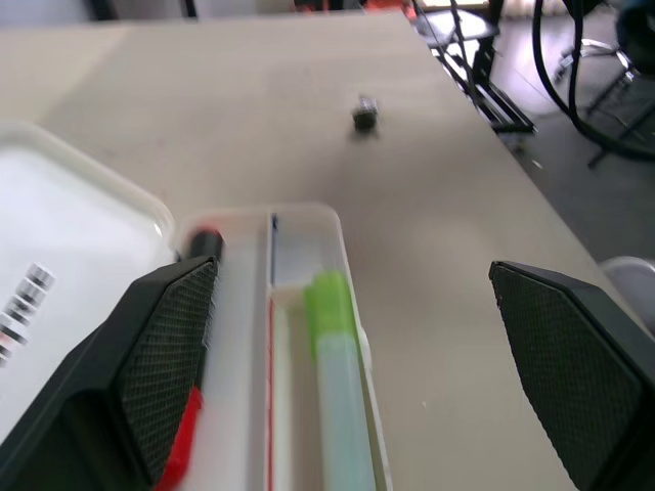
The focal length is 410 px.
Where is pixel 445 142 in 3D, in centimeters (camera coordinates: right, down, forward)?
(9.2, -8.2, 31.2)

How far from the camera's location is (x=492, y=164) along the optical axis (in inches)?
11.38

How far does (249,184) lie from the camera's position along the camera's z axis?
10.65 inches

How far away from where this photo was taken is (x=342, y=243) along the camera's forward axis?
217mm

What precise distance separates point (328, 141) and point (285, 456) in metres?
0.232

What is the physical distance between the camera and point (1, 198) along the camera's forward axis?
16.1 centimetres

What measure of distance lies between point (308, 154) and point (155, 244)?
0.137 meters

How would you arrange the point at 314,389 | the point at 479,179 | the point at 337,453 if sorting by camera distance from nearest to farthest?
1. the point at 337,453
2. the point at 314,389
3. the point at 479,179

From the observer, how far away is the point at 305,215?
238mm

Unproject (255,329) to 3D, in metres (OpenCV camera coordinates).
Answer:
(-0.034, 0.039, 0.188)

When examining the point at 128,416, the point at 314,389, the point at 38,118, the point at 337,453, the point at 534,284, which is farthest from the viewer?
the point at 38,118

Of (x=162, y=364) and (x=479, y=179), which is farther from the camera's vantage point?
(x=479, y=179)

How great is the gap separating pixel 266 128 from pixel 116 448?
301mm

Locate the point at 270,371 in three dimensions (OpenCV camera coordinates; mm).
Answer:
(-24, 52, 169)

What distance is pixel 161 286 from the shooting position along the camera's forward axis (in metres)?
0.076

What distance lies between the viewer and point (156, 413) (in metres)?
0.067

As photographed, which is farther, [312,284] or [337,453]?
[312,284]

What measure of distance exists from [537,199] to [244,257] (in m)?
0.189

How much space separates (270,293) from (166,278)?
112 mm

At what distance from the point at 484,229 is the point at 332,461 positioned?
0.543 feet

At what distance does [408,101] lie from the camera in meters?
0.364

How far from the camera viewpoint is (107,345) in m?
0.062

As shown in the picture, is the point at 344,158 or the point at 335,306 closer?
the point at 335,306
